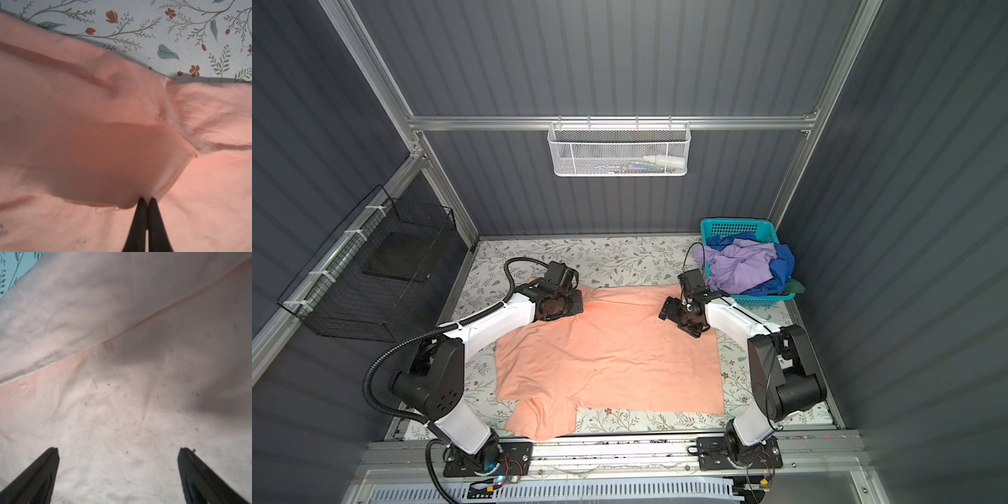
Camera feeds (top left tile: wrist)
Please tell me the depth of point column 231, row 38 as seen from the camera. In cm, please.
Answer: roughly 19 cm
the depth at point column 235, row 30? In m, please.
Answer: roughly 0.19 m
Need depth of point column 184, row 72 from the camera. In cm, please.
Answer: roughly 19 cm
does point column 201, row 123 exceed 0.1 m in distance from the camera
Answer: yes
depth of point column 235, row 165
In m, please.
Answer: roughly 0.18 m
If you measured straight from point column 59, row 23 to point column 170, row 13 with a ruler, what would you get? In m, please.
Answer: roughly 0.14 m
